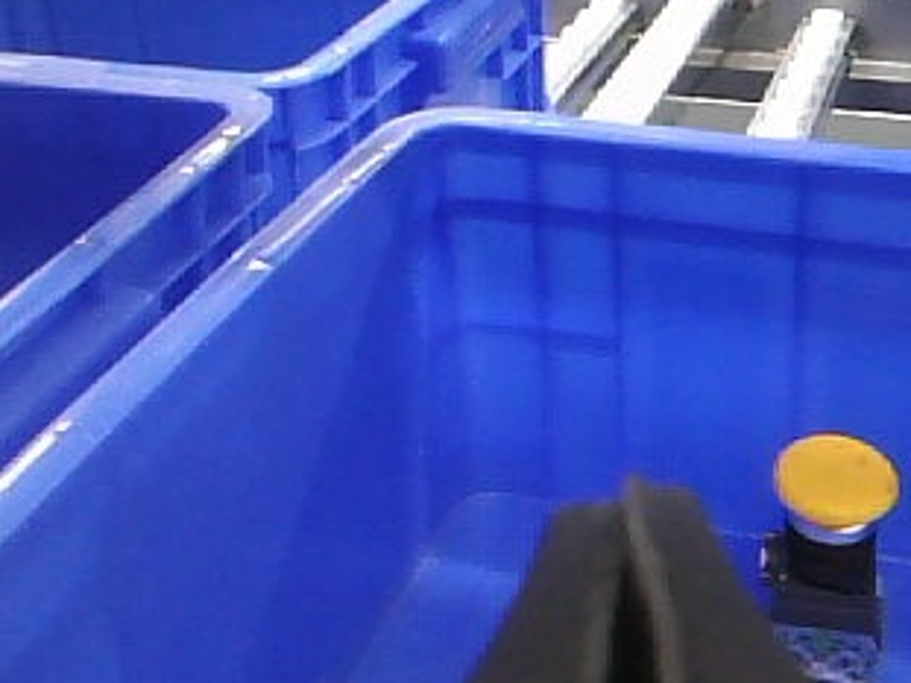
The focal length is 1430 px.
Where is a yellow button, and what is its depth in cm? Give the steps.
Pixel: (836, 479)
Edge pixels: (777, 482), (897, 482)
Size in the image = 897 − 777 = 120 px
Physical size ≈ 3.6 cm
Depth = focal length × physical size / size in the image = 1430 × 3.6 / 120 = 42.9 cm
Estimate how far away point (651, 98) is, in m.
0.97
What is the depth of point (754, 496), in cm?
51.1
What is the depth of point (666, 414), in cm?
50.7
